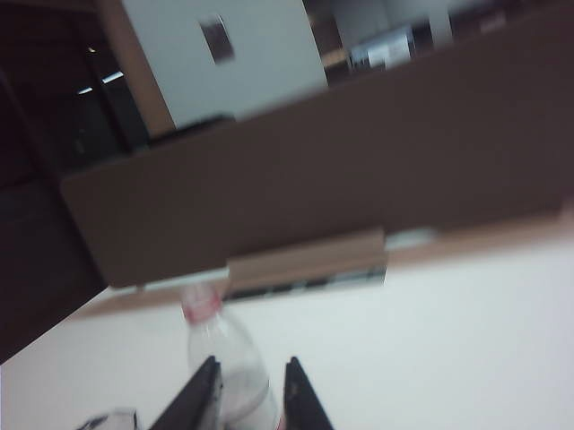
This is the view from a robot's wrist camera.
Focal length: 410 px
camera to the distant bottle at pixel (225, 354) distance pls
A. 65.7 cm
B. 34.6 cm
B.
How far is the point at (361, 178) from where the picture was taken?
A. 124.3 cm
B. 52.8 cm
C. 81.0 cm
C.
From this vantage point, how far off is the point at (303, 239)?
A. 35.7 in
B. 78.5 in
A.
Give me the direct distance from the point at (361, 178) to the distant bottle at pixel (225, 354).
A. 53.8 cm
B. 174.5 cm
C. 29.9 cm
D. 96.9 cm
A.
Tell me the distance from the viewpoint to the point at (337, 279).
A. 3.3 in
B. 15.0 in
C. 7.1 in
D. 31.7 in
D.
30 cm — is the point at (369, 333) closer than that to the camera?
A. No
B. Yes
A.
